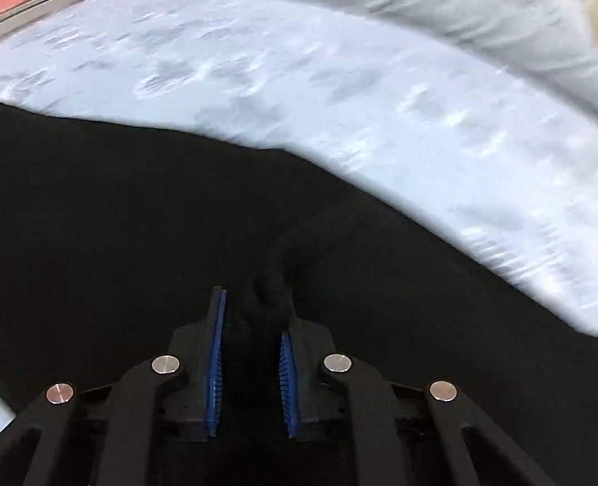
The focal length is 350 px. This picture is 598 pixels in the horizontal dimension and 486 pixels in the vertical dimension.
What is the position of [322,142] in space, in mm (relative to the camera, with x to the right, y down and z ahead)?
(21, -85, 287)

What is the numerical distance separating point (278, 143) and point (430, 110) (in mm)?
200

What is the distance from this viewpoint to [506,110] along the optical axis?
1.340 ft

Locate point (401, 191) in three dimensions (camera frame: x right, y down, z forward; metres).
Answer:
(0.081, -0.039, 0.261)

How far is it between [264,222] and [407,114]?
0.236 meters

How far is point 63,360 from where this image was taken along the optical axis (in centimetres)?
13.3

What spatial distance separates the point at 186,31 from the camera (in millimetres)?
446

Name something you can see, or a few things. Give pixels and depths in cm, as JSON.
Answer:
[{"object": "black fabric pants", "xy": [115, 227], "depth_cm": 18.1}]

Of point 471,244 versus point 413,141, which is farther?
point 413,141

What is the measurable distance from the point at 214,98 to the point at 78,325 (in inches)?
10.06

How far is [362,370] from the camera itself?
0.253ft

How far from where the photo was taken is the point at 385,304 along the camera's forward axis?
0.174 m

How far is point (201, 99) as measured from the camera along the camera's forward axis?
312mm

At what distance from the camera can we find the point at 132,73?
13.38 inches

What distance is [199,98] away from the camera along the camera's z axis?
31.4cm

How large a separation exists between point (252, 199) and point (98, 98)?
24.2 cm

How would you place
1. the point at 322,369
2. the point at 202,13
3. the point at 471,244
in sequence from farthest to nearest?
the point at 202,13 > the point at 471,244 > the point at 322,369

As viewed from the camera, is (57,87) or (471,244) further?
(57,87)
